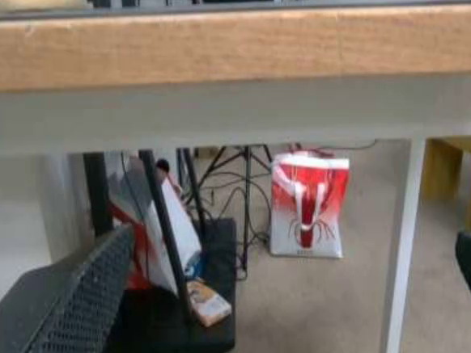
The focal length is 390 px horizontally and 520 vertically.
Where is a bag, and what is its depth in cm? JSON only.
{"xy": [307, 183], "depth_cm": 155.9}
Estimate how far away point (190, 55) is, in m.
0.168
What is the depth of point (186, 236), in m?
1.251
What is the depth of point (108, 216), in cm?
105.7
